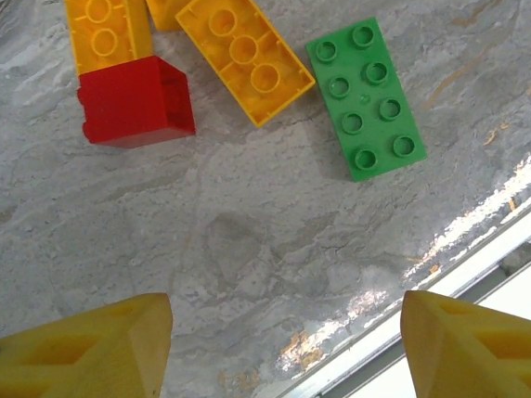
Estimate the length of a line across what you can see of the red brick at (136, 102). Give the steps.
Physical size ~ 4.7 cm
Opposite edges: (85, 112), (189, 92)
Apparent size = sqrt((189 - 85)**2 + (112 - 92)**2) = 106 px
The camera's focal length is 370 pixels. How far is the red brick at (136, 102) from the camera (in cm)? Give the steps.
Distance = focal length * physical size / apparent size = 370 * 4.7 / 106 = 16.4 cm
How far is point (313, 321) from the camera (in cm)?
17.6
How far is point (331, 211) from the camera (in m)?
0.174
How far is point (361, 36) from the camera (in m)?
0.151
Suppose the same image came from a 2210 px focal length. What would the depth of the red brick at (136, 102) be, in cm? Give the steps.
Distance = focal length * physical size / apparent size = 2210 * 4.7 / 106 = 98.0 cm
